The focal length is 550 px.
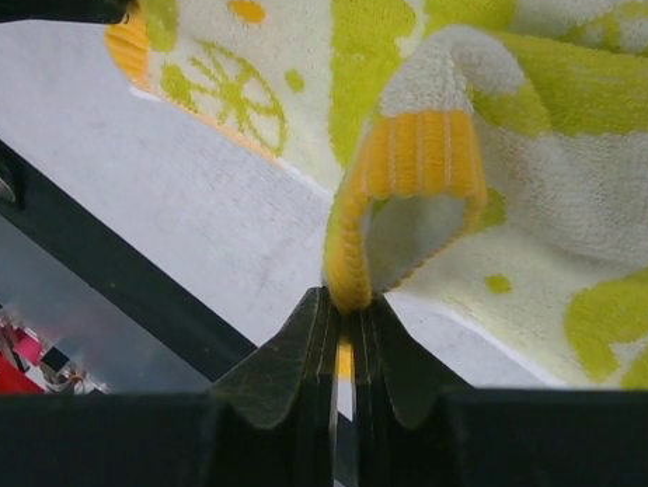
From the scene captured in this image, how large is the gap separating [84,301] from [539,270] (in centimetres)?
47.3

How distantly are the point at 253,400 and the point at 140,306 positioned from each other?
0.400 meters

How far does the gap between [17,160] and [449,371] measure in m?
0.377

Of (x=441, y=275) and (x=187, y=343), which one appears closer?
(x=441, y=275)

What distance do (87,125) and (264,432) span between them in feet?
0.930

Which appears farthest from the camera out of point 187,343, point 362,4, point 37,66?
point 187,343

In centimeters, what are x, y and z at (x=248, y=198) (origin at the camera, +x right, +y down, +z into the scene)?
(-3.4, -2.1, 25.3)

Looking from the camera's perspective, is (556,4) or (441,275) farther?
(441,275)

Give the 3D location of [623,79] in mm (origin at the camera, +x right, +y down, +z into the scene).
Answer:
(62, -34, 110)

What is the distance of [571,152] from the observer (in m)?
0.126

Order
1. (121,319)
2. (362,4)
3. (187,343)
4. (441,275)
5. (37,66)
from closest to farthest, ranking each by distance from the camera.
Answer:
(362,4), (441,275), (37,66), (187,343), (121,319)

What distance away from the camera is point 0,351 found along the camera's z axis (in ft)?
3.120

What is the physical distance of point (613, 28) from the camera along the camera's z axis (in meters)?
0.111

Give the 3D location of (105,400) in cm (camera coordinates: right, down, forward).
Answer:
(-1.3, 0.9, 3.4)

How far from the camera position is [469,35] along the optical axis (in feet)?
0.389

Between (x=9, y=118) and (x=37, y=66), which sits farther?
(x=9, y=118)

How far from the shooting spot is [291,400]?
0.072 m

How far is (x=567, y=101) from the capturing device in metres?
0.118

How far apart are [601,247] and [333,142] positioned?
90 millimetres

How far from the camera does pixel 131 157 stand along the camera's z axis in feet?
0.943

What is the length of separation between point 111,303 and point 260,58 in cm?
37.3

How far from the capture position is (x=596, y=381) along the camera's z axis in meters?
0.178

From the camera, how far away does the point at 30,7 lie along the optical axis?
0.175 meters
